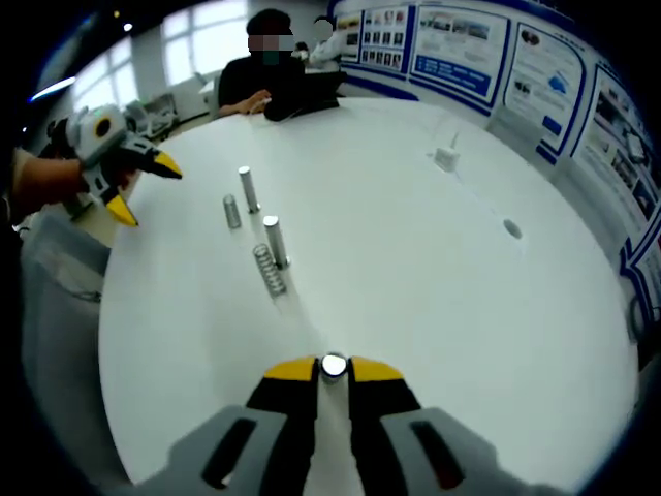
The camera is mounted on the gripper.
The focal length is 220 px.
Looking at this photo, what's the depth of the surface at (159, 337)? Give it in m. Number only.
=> 0.146
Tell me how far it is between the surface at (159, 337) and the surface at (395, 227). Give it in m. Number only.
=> 0.274
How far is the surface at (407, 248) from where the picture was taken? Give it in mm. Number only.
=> 221
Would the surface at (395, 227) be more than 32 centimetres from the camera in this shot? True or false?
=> false
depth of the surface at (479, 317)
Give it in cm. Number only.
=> 17.4
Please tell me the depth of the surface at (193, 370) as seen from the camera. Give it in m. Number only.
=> 0.135
